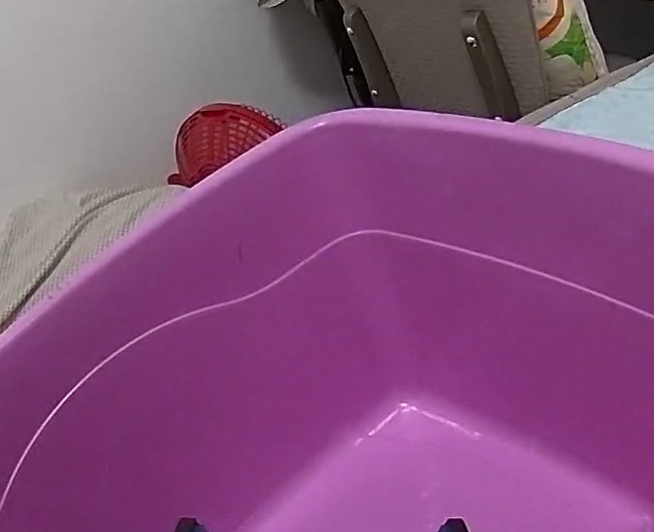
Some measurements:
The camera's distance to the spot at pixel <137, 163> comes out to one hundred twenty-one centimetres.
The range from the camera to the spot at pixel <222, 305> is twenty-nine centimetres.
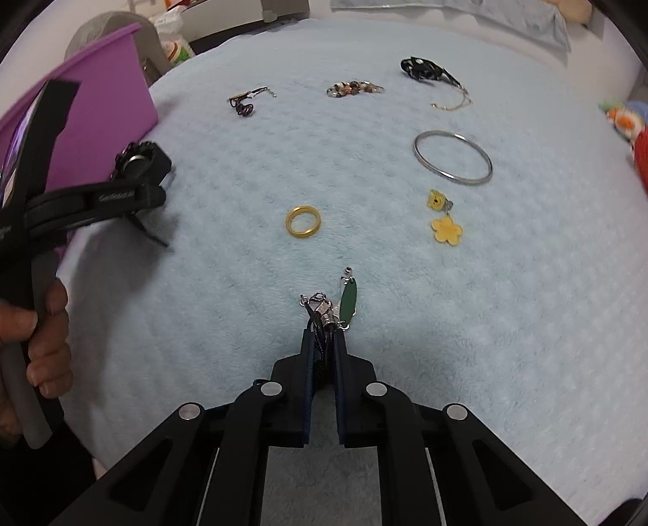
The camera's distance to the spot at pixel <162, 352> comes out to twelve centimetres.
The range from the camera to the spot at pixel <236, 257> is fifteen centimetres.
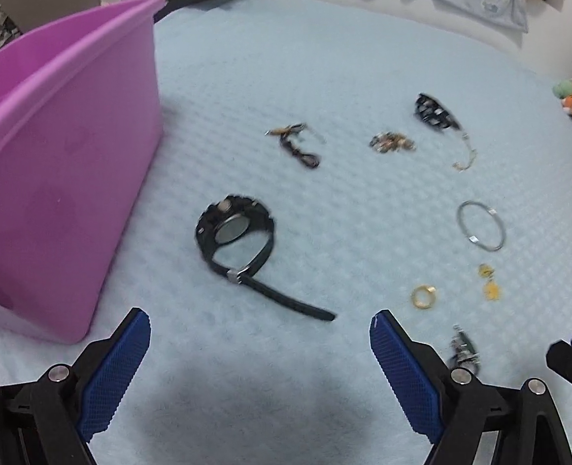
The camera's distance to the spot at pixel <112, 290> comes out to twenty-three centimetres.
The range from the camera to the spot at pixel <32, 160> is twelve centimetres.
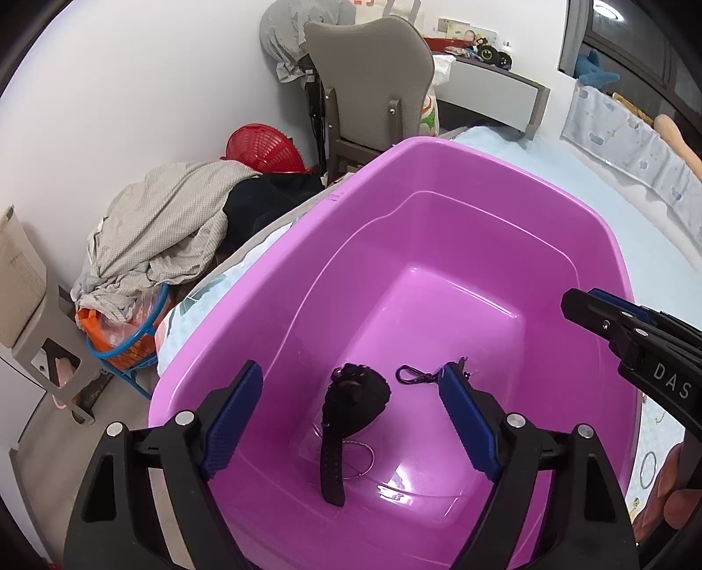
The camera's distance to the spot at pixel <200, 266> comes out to sixty-four centimetres.
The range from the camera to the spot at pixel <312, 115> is ninety-three centimetres.
